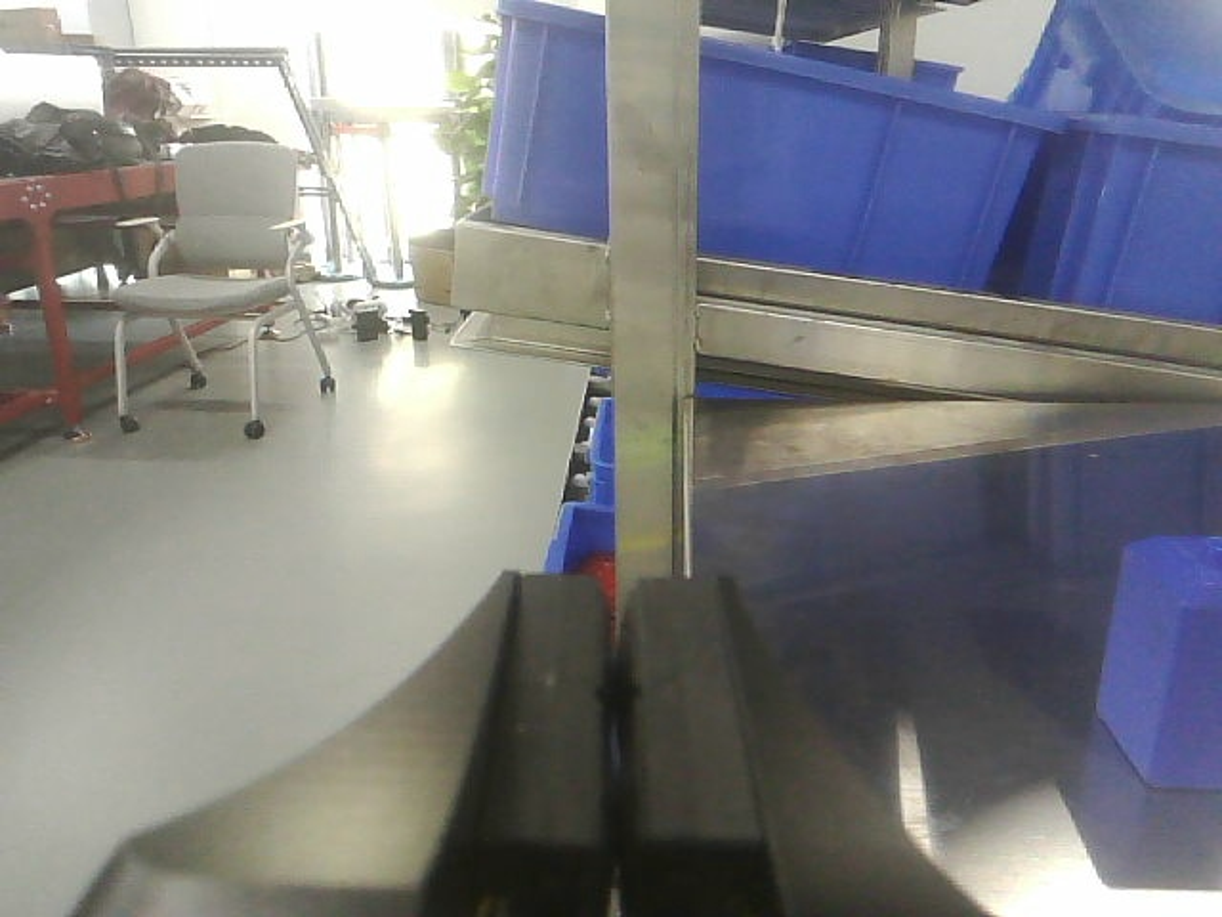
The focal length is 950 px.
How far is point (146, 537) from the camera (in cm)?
202.6
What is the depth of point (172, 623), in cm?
170.9
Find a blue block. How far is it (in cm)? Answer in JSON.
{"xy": [1159, 688], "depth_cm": 29.7}
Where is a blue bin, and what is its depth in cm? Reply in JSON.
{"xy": [1127, 224], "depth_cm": 76.8}
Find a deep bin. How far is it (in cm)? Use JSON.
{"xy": [1110, 56], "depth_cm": 78.2}
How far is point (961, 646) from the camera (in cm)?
39.0
